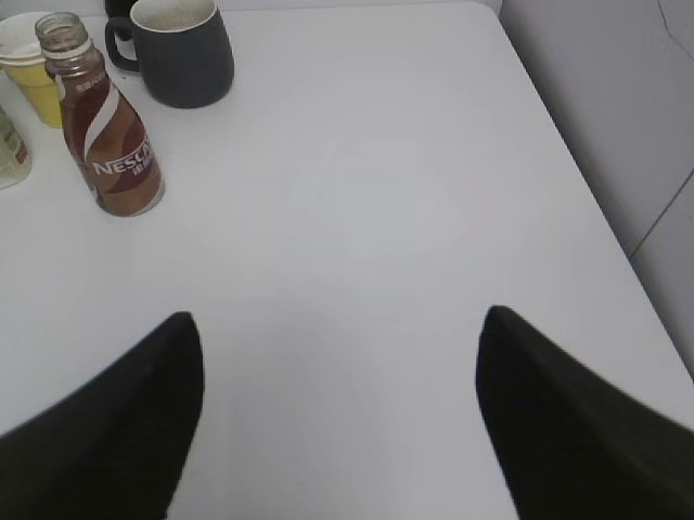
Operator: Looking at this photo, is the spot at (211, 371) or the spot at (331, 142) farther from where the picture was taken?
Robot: The spot at (331, 142).
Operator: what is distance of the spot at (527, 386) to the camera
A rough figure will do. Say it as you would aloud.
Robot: Four inches.
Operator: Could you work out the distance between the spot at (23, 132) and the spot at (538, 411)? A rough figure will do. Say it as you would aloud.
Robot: Twenty-one inches.
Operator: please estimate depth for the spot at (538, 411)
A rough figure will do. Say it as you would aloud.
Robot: Four inches.
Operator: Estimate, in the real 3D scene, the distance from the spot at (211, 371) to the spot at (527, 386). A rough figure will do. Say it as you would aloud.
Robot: Twelve inches.
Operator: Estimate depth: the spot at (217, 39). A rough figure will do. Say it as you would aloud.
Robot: Nineteen inches.
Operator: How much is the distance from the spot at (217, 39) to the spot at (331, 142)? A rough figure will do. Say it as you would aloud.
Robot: Six inches.
